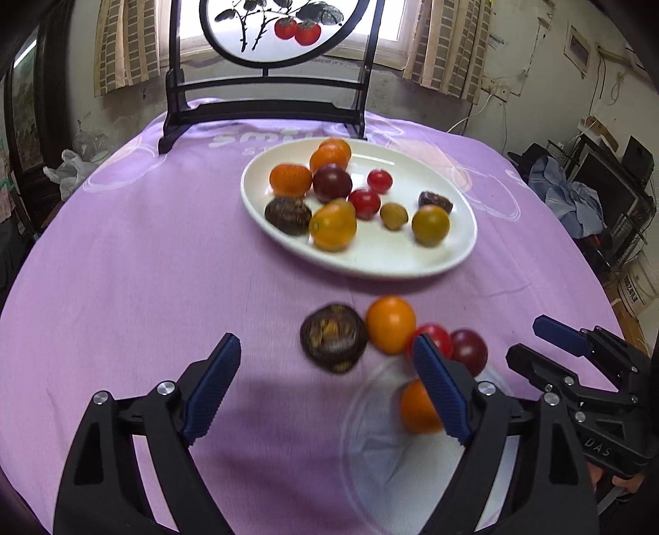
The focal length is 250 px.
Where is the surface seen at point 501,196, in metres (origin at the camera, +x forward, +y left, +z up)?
(0.356, -0.311, 0.131)

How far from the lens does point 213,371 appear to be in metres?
0.086

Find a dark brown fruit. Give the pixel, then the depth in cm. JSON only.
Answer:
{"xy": [333, 337], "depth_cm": 15.1}

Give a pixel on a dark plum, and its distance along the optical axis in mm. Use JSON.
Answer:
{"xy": [472, 350], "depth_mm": 141}

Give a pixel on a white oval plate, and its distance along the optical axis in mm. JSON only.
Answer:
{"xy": [412, 255], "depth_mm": 228}

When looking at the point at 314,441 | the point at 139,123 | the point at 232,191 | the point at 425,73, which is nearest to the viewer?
the point at 314,441

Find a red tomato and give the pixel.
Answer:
[436,336]

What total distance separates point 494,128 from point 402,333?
1.329m

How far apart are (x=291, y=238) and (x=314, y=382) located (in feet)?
0.399

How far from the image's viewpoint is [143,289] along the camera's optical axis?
0.562 feet

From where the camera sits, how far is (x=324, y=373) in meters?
0.157

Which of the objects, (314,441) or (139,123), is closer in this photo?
(314,441)

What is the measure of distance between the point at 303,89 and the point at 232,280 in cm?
98.8

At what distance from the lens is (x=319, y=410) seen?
0.140 metres

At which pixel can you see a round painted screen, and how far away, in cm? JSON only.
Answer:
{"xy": [263, 103], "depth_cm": 36.9}

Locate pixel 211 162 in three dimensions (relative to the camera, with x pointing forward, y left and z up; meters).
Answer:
(0.300, 0.157, 0.149)

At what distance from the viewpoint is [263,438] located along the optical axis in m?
0.124

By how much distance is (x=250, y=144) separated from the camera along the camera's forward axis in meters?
0.343

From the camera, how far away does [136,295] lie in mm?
166

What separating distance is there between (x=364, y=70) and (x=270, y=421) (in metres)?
0.475

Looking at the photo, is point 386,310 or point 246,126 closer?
point 386,310

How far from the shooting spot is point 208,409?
7.6cm

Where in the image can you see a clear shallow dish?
[412, 460]
